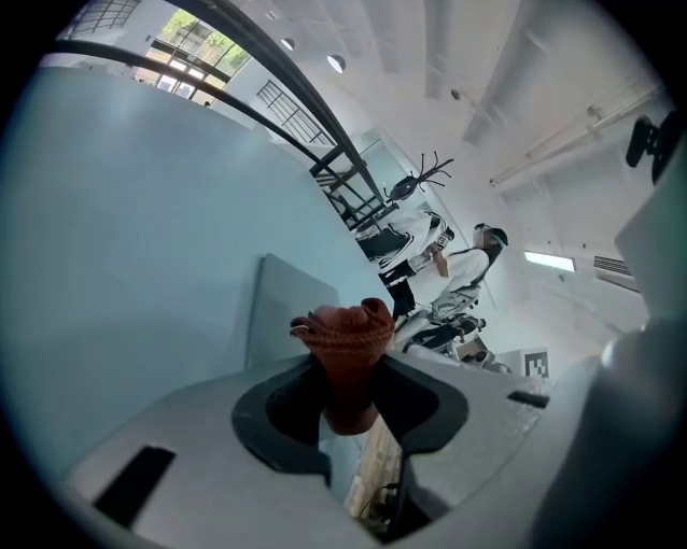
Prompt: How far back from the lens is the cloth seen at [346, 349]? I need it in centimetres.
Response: Maybe 8.3 cm.

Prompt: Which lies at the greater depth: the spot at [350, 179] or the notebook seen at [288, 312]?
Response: I think the spot at [350, 179].

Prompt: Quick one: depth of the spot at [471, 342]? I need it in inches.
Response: Approximately 137.8 in.

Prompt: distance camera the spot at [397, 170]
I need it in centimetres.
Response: Roughly 400.7 cm.

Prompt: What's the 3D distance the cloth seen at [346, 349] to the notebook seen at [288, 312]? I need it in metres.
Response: About 0.125 m, straight-line.

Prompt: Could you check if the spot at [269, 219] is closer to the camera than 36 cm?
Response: yep

